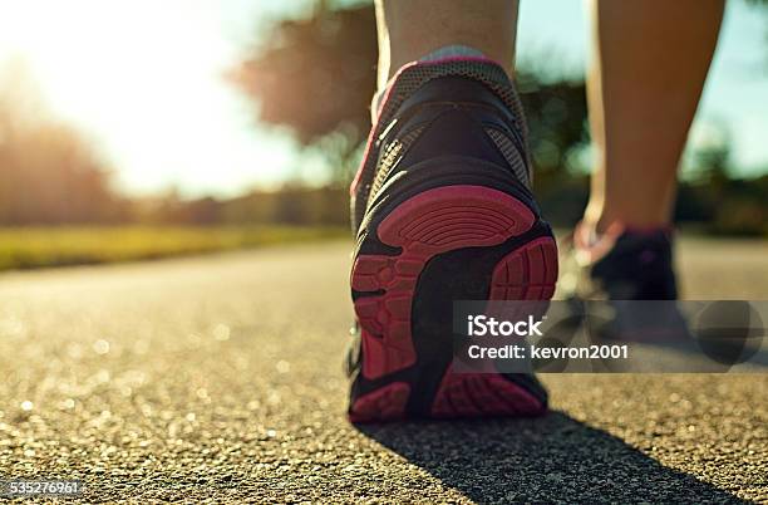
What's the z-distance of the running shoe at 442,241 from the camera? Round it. 60 cm
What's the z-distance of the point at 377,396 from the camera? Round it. 67 cm
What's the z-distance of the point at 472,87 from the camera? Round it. 64 cm
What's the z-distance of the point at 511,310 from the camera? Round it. 62 cm
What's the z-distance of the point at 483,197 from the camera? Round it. 59 cm
